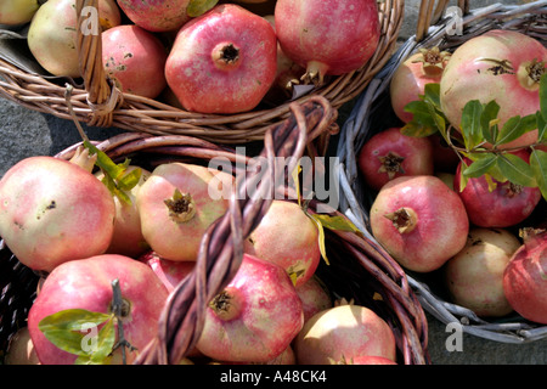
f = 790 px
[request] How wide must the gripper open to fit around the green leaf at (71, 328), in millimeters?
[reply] About 29 mm
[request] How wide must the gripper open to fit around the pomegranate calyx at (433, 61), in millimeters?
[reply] About 26 mm
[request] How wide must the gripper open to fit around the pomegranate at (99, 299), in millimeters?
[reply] About 96 mm
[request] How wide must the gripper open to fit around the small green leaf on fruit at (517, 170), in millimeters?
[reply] About 20 mm
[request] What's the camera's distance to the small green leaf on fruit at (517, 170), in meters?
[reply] About 0.644 m
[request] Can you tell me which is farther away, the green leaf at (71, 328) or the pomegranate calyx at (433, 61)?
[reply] The pomegranate calyx
